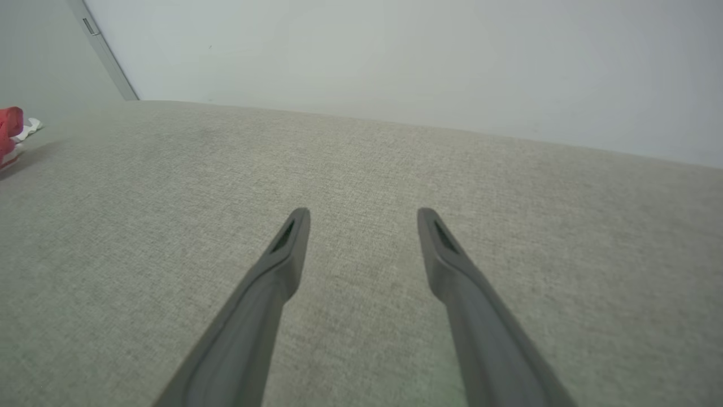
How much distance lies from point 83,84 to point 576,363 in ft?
3.053

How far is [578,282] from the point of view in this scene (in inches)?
4.86

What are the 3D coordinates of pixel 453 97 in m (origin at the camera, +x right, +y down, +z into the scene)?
(0.136, -0.151, 0.400)

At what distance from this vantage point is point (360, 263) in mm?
139

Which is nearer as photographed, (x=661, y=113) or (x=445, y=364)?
(x=445, y=364)

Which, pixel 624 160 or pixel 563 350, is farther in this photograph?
pixel 624 160

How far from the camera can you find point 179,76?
599mm

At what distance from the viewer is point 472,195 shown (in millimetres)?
176

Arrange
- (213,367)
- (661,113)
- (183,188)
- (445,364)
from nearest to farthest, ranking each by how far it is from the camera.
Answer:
(213,367)
(445,364)
(183,188)
(661,113)

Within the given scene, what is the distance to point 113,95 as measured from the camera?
657mm

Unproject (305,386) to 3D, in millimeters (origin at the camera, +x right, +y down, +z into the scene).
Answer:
(-20, 68, 99)

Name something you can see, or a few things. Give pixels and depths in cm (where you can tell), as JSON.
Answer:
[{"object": "pale wall", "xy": [395, 56], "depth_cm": 39.8}, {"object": "garment", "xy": [8, 127]}]

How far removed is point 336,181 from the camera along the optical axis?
196 mm

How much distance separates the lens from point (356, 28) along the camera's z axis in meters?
0.395

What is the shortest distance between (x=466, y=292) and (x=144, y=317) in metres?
0.142

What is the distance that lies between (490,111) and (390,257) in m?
0.342

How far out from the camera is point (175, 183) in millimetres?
206

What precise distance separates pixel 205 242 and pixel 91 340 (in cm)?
6.5
